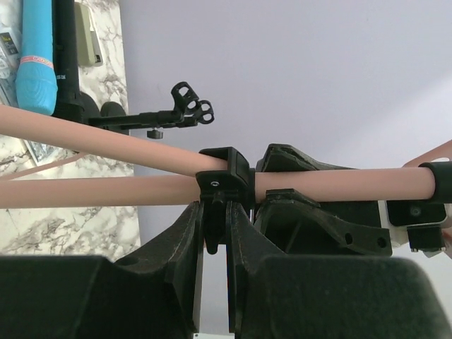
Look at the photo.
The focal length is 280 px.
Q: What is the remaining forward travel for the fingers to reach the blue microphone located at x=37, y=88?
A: around 219 mm
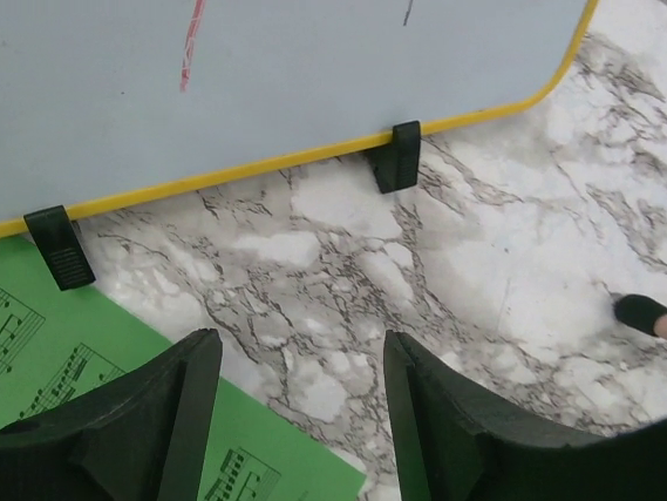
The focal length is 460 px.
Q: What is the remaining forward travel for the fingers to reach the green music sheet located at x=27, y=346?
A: around 17 mm
